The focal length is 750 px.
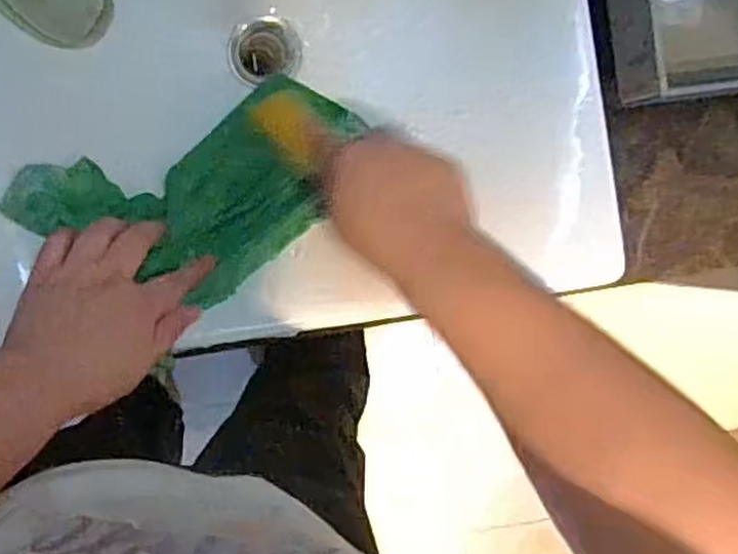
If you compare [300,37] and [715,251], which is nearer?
[300,37]

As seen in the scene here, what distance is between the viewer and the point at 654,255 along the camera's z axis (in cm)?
75.3

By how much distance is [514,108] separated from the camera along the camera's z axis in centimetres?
61.7

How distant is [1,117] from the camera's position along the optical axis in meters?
0.500

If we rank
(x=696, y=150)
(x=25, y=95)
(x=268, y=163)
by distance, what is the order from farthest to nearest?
(x=696, y=150) → (x=268, y=163) → (x=25, y=95)

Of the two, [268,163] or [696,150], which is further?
[696,150]

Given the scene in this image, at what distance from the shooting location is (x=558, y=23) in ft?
1.920

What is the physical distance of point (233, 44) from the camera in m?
0.611

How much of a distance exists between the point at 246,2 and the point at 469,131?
8.45 inches

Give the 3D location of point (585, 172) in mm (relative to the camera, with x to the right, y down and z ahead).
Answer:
(161, -82, 604)

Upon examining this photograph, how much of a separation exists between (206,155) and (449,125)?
20.6cm

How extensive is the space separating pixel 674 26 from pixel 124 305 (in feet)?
1.655

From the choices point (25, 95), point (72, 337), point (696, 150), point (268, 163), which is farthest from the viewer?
point (696, 150)

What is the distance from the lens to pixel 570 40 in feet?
1.921

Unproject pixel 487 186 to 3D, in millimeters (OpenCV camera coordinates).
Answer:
(94, -77, 640)

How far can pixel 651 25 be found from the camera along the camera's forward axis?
0.605 meters

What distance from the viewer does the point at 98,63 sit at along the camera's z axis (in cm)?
55.8

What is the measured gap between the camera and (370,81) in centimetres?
63.7

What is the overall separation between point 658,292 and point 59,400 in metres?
1.526

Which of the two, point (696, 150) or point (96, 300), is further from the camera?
point (696, 150)

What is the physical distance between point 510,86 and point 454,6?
0.257 ft

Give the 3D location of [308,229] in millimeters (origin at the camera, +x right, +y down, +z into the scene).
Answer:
(-49, -38, 581)

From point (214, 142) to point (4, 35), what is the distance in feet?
0.583
